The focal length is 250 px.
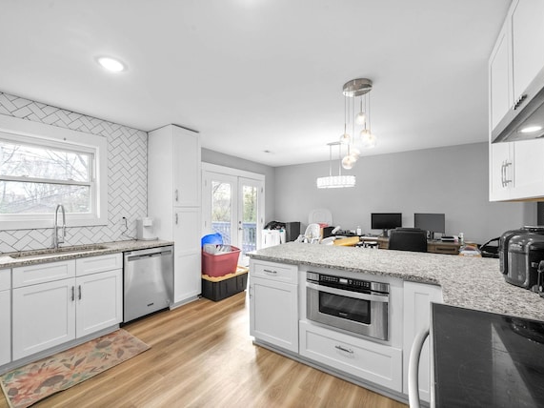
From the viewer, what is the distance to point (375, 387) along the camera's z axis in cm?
180

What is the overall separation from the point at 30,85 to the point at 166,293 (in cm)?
252

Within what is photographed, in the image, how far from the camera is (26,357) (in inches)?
81.4

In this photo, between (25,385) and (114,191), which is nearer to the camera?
(25,385)

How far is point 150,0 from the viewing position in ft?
4.33

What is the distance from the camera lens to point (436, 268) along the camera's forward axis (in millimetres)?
1767

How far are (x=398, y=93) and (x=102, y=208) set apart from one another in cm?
355

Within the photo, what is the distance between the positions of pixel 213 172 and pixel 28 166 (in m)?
2.55

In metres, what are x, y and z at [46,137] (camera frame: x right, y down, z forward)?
(-2.39, -0.70, 2.61)

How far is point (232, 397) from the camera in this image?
174 centimetres

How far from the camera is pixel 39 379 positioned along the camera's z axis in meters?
1.89

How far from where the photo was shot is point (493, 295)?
1.21 m

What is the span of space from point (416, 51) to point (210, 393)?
2835 millimetres

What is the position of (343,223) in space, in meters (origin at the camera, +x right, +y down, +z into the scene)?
(1.61, 0.44, 5.68)

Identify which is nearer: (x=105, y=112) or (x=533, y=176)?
(x=533, y=176)

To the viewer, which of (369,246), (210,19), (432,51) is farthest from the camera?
(369,246)

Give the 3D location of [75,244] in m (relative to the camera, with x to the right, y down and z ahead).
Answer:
(-2.23, 0.46, 2.80)

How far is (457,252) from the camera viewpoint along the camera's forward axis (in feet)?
13.1

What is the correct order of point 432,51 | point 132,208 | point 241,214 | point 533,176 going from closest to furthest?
point 533,176
point 432,51
point 132,208
point 241,214

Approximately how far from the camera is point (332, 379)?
192 cm

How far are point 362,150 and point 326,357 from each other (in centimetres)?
398

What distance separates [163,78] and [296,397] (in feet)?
8.80

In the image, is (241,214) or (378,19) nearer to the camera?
(378,19)
